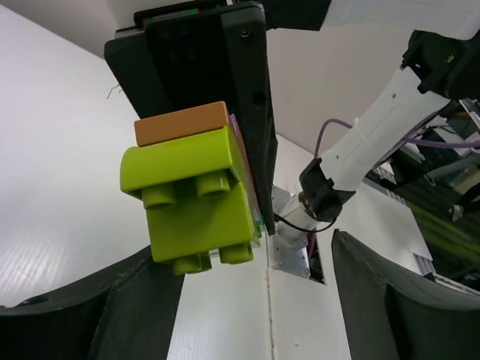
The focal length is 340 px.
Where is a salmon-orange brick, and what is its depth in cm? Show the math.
Position in the image: (180, 123)
Edge pixels: (135, 134), (226, 113)
Size in pixels = √((226 - 135)² + (134 - 113)²) = 93 px
Physical size ≈ 3.0 cm
Distance = focal length · physical size / size in pixels = 340 · 3.0 / 93 = 11.0 cm
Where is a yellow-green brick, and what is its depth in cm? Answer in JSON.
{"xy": [192, 197], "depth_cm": 10.4}
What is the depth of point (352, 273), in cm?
11.1
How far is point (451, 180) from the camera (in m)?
4.34
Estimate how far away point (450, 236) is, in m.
3.38
